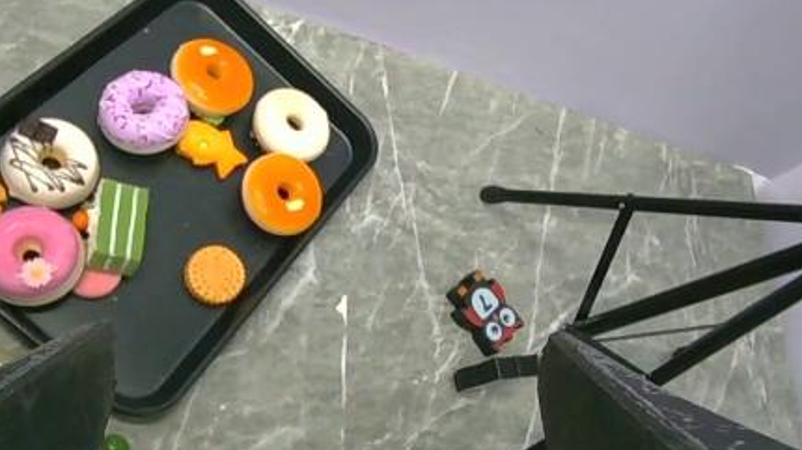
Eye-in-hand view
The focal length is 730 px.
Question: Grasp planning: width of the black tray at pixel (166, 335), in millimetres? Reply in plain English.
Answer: The width of the black tray at pixel (166, 335) is 240 mm.

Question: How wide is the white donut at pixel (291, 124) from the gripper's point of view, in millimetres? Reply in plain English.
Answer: The estimated width of the white donut at pixel (291, 124) is 69 mm.

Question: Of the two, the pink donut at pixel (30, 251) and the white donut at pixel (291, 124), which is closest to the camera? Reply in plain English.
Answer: From the camera's viewpoint, the closer of the pink donut at pixel (30, 251) and the white donut at pixel (291, 124) is the pink donut.

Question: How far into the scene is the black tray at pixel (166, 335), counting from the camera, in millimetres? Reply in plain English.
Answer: The estimated depth of the black tray at pixel (166, 335) from the camera is 549 mm.

